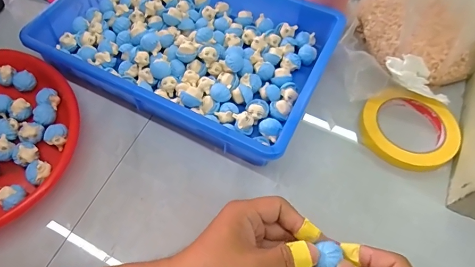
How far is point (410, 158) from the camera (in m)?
0.423
